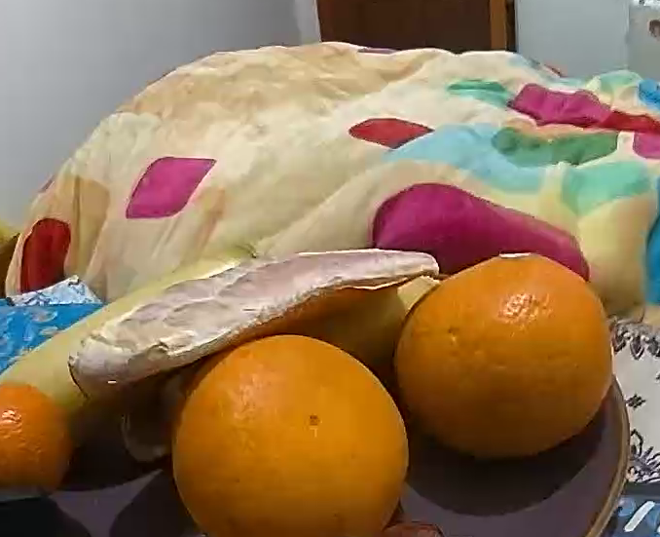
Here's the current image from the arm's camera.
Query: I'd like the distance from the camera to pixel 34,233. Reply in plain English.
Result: Relative to the camera, pixel 34,233 sits at a depth of 706 millimeters.
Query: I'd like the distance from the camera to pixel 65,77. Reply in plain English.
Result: Relative to the camera, pixel 65,77 sits at a depth of 1545 millimeters.
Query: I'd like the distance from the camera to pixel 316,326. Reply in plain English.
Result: Relative to the camera, pixel 316,326 sits at a depth of 170 millimeters.
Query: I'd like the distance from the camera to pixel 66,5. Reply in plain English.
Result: Relative to the camera, pixel 66,5 sits at a depth of 1496 millimeters.
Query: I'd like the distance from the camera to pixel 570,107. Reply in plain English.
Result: Relative to the camera, pixel 570,107 sits at a depth of 812 millimeters.
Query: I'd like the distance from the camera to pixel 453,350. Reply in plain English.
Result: Relative to the camera, pixel 453,350 sits at a depth of 157 millimeters.
